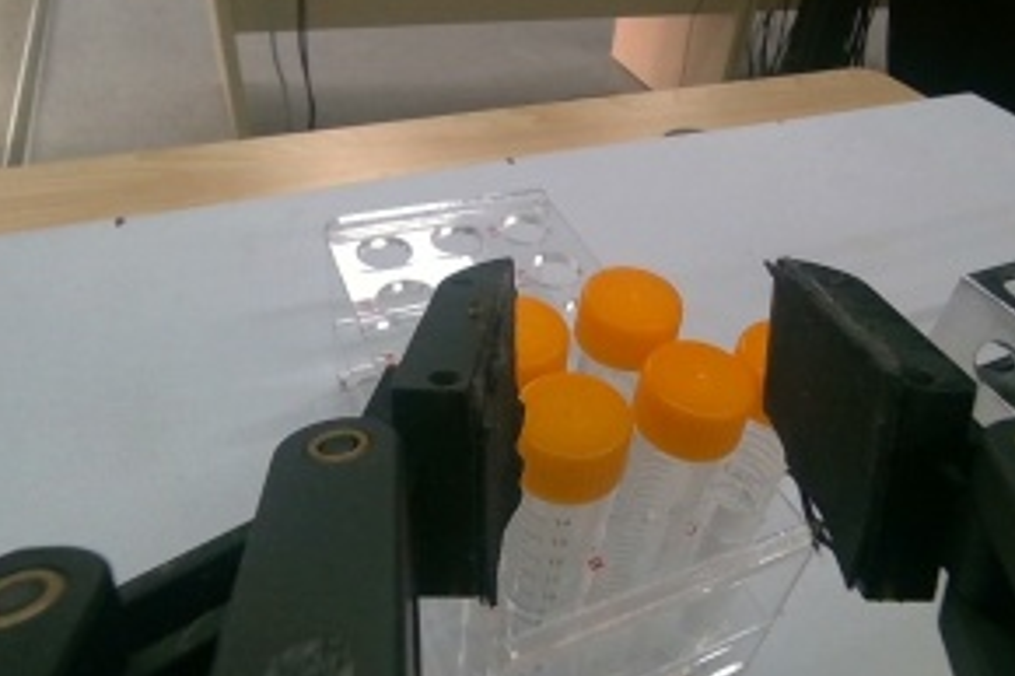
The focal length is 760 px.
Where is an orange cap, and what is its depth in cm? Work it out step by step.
Position in the image: (579, 425)
Edges: (575, 376), (575, 502)
Size in pixels = 502 - 376 = 126 px
Actual size ~ 2.1 cm
Depth = focal length * actual size / size in pixels = 760 * 2.1 / 126 = 12.7 cm
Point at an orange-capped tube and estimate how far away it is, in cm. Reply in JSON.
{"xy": [544, 338], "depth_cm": 13.9}
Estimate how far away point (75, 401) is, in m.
0.267
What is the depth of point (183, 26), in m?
2.303
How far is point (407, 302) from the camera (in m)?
0.221
